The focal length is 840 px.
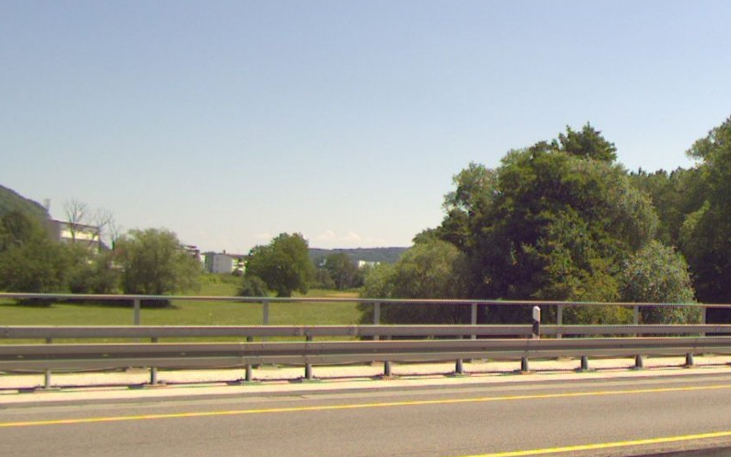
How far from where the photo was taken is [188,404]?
10.7m

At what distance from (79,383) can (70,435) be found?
11.4 feet

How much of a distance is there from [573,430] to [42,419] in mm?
5590

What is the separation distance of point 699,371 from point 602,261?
48.5 metres

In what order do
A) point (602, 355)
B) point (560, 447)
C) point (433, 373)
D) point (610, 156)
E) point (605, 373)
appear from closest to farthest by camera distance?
point (560, 447) → point (433, 373) → point (605, 373) → point (602, 355) → point (610, 156)

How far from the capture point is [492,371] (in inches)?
541

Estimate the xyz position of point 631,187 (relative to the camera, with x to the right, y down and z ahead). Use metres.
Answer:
(21.39, -3.31, 65.63)

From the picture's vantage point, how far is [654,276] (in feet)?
201

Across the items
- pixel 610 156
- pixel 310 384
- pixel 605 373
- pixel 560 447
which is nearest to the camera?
pixel 560 447

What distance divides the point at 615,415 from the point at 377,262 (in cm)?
5806

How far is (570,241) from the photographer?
56.4 meters

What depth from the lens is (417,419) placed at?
9.12 metres

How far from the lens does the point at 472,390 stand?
39.0 feet

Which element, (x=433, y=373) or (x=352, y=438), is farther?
(x=433, y=373)

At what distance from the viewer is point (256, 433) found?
28.0ft

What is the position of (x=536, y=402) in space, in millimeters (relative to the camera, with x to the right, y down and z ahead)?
(2251, 2206, 10807)

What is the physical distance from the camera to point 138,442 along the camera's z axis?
796 cm

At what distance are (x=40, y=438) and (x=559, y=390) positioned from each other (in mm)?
6825

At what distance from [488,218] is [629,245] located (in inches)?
590

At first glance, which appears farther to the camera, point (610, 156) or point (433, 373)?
point (610, 156)

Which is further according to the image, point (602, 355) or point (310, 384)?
point (602, 355)

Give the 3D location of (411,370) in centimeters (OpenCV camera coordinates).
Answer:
(76, 222, 1357)

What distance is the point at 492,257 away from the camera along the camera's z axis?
198 feet
